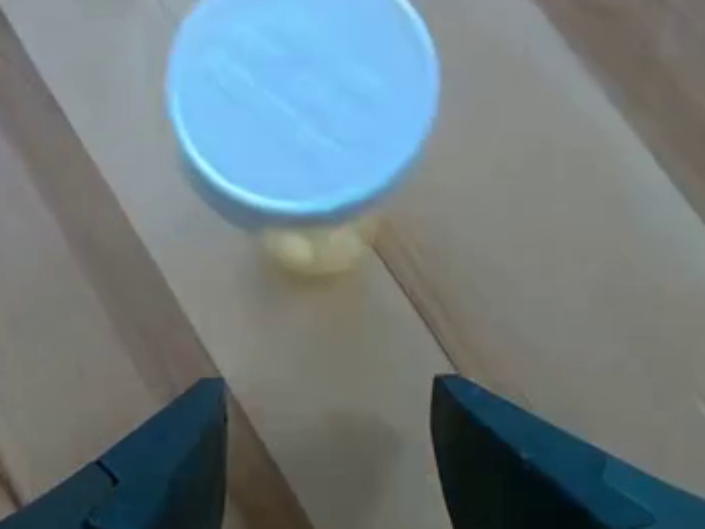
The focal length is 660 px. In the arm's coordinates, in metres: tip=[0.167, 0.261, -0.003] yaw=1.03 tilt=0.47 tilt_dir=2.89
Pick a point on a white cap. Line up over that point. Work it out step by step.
White cap: at (301, 69)
Where the gripper would land: (345, 394)
Gap right in the picture: about -0.001 m
Gap up in the picture: about 0.035 m
Picture right, in the arm's axes = (cos(yaw), sin(yaw)) = (cos(1.03), sin(1.03)) = (0.515, 0.857)
Picture up, in the arm's axes = (-sin(yaw), cos(yaw)) = (-0.857, 0.515)
Move = gap right * picture right + gap up * picture up = -0.001 * (0.515, 0.857) + 0.035 * (-0.857, 0.515) = (-0.031, 0.017) m
Target = tip + move = (0.167, 0.261) + (-0.031, 0.017) = (0.136, 0.278) m
Distance to move = sqrt((-0.031)^2 + 0.017^2) = 0.035 m
Already lined up (within 0.02 m)? 0.035 >= 0.02, so no
